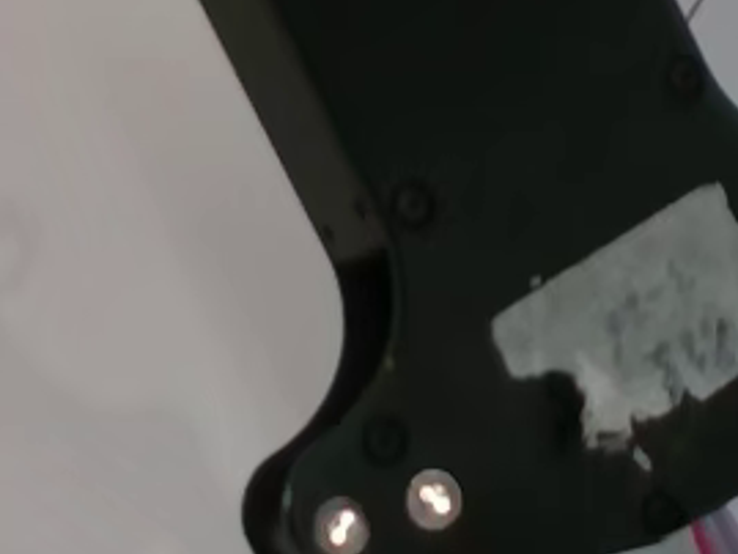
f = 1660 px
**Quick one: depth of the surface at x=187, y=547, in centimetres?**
About 35 centimetres.

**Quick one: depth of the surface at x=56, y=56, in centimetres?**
About 45 centimetres.

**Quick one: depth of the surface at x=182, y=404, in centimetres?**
About 38 centimetres.

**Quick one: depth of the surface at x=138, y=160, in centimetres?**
About 43 centimetres.

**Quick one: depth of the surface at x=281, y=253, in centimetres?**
About 43 centimetres.

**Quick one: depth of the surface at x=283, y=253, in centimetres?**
About 43 centimetres.

